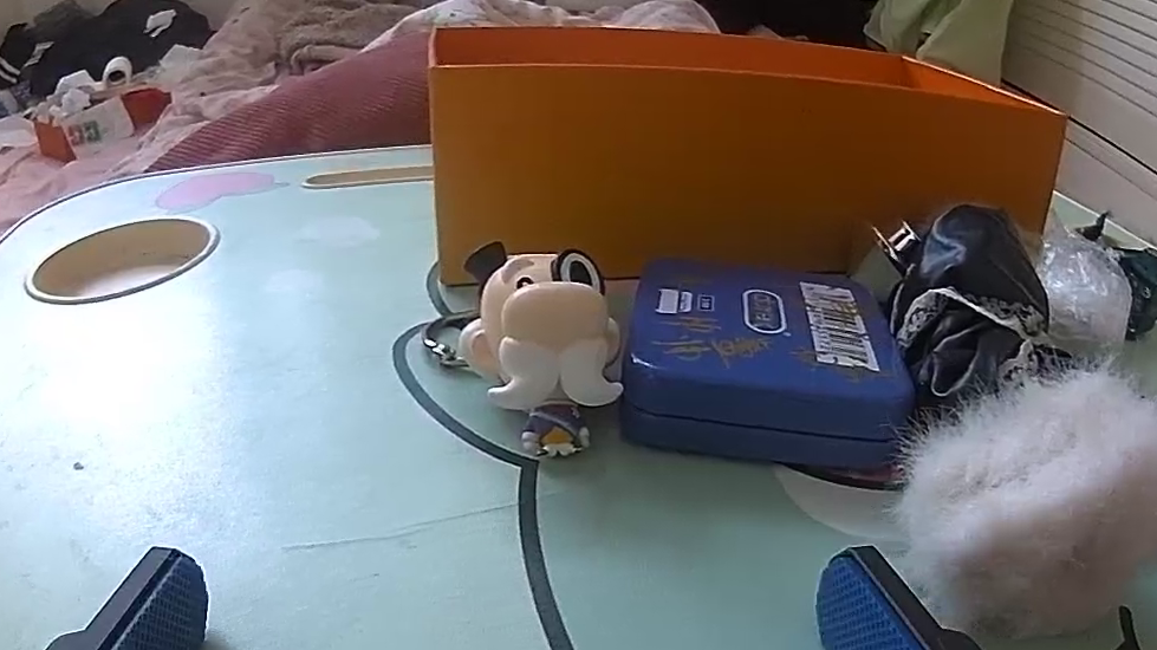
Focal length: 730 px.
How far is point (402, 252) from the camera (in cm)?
24.8
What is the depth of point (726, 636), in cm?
11.0
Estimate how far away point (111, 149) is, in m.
0.96
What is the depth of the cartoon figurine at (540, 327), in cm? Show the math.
Physical size ≈ 4.2 cm
Edge pixels: (540, 254), (540, 455)
Size in pixels = 455 - 254 = 201 px
Distance from the camera = focal length · physical size / size in pixels = 730 · 4.2 / 201 = 15.3 cm
